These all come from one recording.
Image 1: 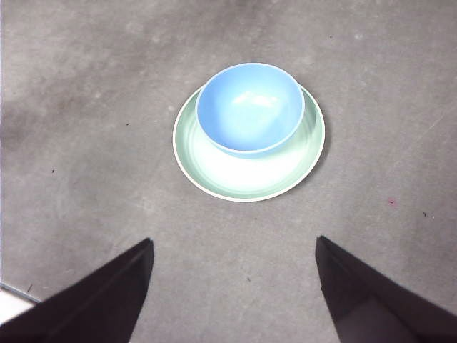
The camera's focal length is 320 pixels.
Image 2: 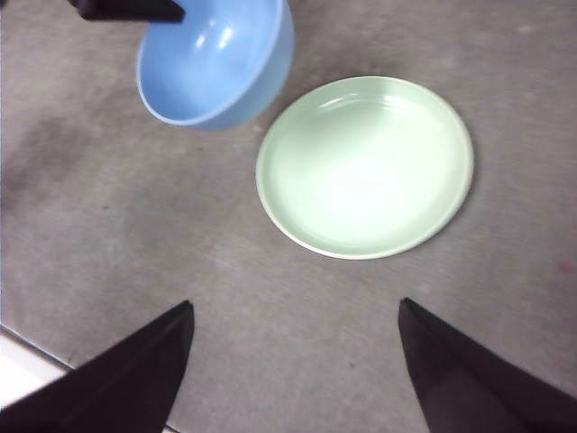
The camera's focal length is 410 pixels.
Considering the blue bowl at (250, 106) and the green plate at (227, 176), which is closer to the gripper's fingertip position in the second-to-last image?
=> The green plate.
